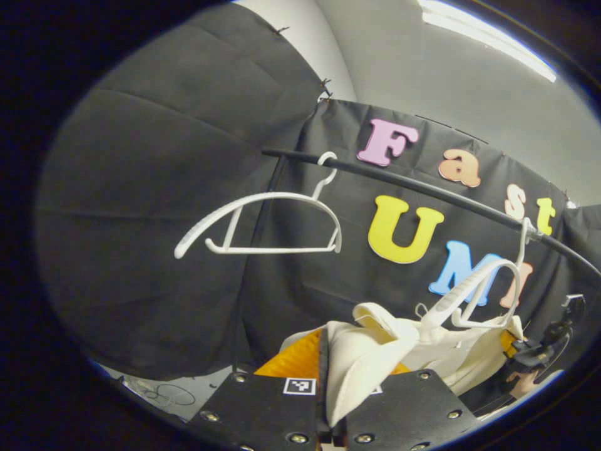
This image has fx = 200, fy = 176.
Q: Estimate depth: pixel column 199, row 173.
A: 0.649 m
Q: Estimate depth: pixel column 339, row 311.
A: 0.856 m
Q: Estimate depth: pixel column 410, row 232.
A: 0.813 m
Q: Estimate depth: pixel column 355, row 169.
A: 0.300 m
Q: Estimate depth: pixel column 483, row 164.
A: 0.694 m
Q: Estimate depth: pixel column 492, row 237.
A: 0.648 m
